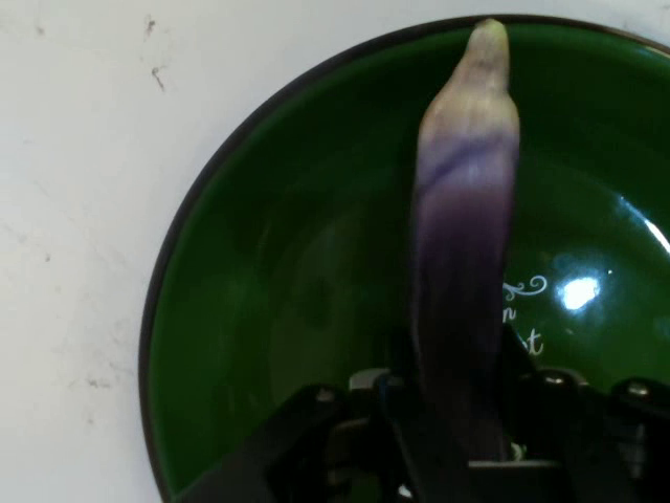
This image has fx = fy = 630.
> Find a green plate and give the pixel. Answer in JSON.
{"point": [262, 263]}
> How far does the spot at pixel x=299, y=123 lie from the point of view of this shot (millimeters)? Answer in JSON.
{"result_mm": 208}
